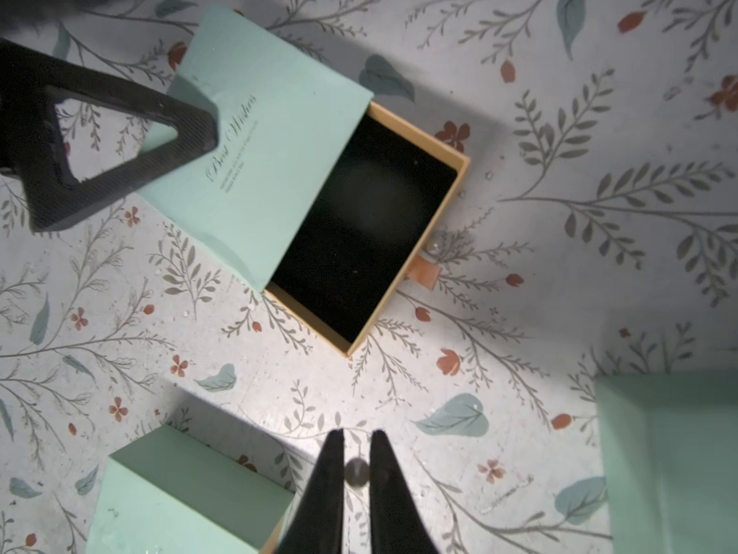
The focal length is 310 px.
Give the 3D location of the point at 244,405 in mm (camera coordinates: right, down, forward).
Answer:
(-71, 68, 175)

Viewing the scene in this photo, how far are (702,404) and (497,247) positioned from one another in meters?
0.08

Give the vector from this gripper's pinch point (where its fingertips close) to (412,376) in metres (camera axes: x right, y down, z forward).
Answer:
(0.023, -0.003, 0.059)

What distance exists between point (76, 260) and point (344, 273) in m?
0.19

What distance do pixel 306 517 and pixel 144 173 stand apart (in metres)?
0.14

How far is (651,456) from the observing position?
108 mm

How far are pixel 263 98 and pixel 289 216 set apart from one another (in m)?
0.05

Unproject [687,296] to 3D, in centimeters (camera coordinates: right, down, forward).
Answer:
(13.2, 0.7, 13.2)

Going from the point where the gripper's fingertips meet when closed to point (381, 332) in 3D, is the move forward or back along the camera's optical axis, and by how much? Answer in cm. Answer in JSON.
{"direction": "forward", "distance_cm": 6.3}

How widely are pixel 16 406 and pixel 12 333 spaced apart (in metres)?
0.05

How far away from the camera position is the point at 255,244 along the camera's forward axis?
133mm

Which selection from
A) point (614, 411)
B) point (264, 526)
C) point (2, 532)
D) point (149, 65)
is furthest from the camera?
point (2, 532)

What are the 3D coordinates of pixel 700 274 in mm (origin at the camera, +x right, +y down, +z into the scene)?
(137, -1, 131)

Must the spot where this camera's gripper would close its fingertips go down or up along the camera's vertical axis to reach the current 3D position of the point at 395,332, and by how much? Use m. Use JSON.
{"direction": "up", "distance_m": 0.023}

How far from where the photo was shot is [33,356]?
8.28 inches

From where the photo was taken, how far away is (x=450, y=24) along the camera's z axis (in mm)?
151

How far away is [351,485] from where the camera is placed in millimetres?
153

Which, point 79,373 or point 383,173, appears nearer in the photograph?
point 383,173

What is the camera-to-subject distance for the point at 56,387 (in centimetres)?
20.6

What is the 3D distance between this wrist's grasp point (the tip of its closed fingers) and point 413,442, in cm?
7.0

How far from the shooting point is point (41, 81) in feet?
0.38

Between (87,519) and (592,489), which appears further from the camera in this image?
(87,519)

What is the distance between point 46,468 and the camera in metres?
0.21

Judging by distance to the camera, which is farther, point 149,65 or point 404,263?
point 149,65

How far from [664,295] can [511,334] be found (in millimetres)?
62

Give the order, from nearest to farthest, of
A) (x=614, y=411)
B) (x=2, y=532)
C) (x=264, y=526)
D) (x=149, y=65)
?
1. (x=614, y=411)
2. (x=264, y=526)
3. (x=149, y=65)
4. (x=2, y=532)

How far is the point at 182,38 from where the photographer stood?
0.602 feet
